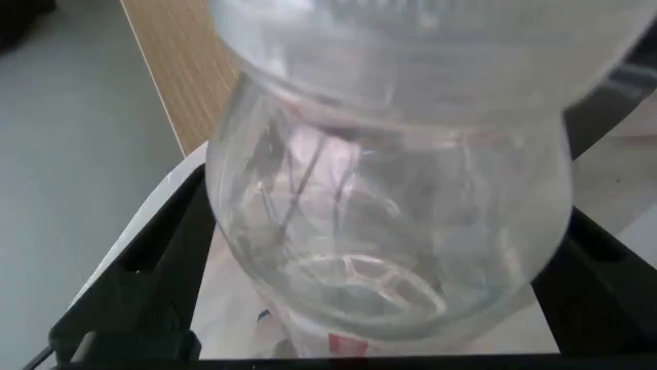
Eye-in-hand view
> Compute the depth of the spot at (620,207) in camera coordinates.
18.3cm.
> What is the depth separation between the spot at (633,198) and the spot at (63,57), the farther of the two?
107.9cm.
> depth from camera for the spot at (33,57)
125.8cm.
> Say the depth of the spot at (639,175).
17.9cm.
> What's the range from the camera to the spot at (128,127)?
110.8cm.
